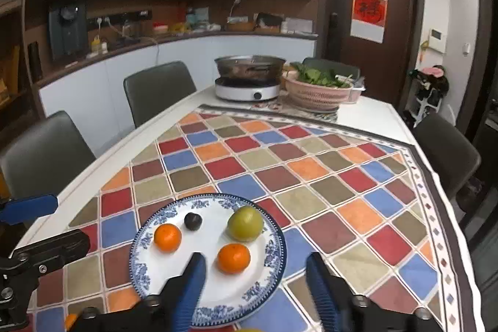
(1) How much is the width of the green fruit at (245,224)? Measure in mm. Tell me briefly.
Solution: The width of the green fruit at (245,224) is 49 mm.
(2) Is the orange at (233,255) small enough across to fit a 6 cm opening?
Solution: yes
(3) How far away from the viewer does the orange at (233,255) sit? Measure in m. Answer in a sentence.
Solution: In this image, the depth of the orange at (233,255) is roughly 0.266 m.
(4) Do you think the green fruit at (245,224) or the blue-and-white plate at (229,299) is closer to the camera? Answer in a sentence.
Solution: The nearer to the camera, of the green fruit at (245,224) and the blue-and-white plate at (229,299), is the blue-and-white plate.
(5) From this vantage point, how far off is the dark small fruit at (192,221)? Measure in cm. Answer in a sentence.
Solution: The range from the camera to the dark small fruit at (192,221) is 32.1 cm.
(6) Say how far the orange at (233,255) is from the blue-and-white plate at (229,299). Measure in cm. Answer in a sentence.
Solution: A string stretched from the orange at (233,255) to the blue-and-white plate at (229,299) would measure 5.4 cm.
